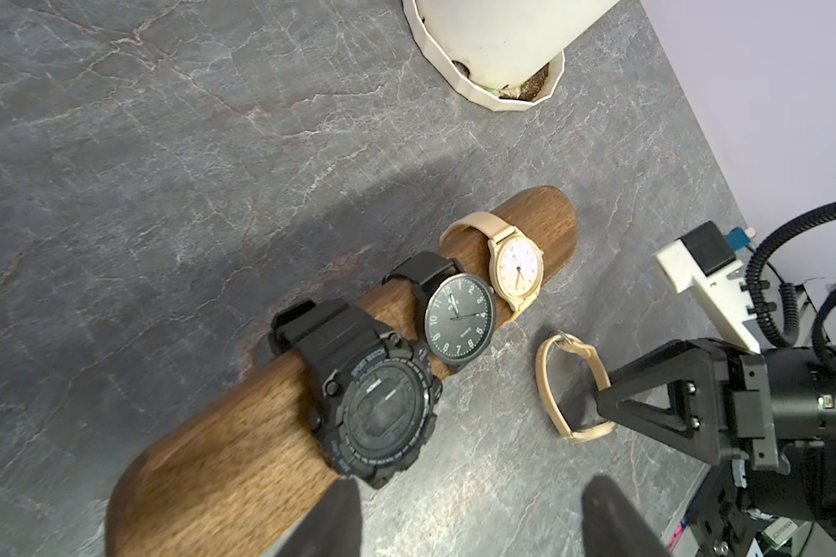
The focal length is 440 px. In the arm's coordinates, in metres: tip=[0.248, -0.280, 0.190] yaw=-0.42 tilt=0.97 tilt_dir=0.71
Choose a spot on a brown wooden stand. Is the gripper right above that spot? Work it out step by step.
Brown wooden stand: at (231, 479)
Spot straight below the gripper: (290, 467)
Offset right in the image ≈ -0.036 m
Offset up in the image ≈ 0.000 m
Image right, in the arm's axes = (cos(yaw), sin(yaw)) = (cos(-0.42), sin(-0.42)) = (0.913, -0.408)
Image up, in the arm's axes = (-sin(yaw), cos(yaw)) = (0.408, 0.913)
Move = offset right × image right + offset up × image up = -0.036 × (0.913, -0.408) + 0.000 × (0.408, 0.913) = (-0.033, 0.015) m
Target = tip + move = (0.248, -0.280) + (-0.033, 0.015) = (0.215, -0.265) m
Length of the move = √((-0.033)² + 0.015²) = 0.036 m
Lined up (within 0.02 m)? 0.036 ≥ 0.02, so no
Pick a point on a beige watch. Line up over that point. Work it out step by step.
Beige watch: at (516, 263)
Spot straight below the gripper: (290, 467)
Offset right in the image ≈ 0.079 m
Offset up in the image ≈ 0.092 m
Image right, in the arm's axes = (cos(yaw), sin(yaw)) = (cos(-0.42), sin(-0.42)) = (0.913, -0.408)
Image up, in the arm's axes = (-sin(yaw), cos(yaw)) = (0.408, 0.913)
Move = offset right × image right + offset up × image up = 0.079 × (0.913, -0.408) + 0.092 × (0.408, 0.913) = (0.110, 0.052) m
Target = tip + move = (0.248, -0.280) + (0.110, 0.052) = (0.358, -0.228) m
Length of the move = √(0.110² + 0.052²) = 0.122 m
Lined up before the move (within 0.02 m)? 0.122 ≥ 0.02, so no
